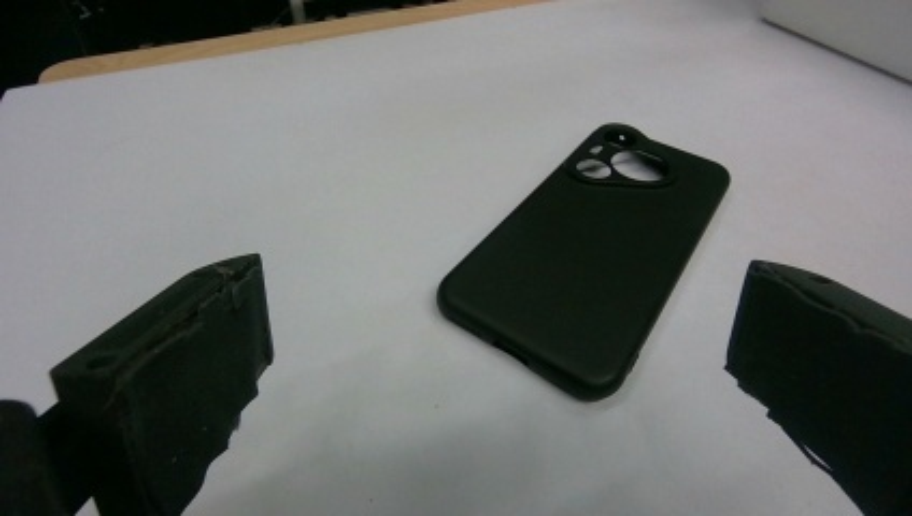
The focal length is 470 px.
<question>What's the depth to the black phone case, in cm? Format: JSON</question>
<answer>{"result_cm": 18.5}</answer>
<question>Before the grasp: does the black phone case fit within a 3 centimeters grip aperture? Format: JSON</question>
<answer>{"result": false}</answer>
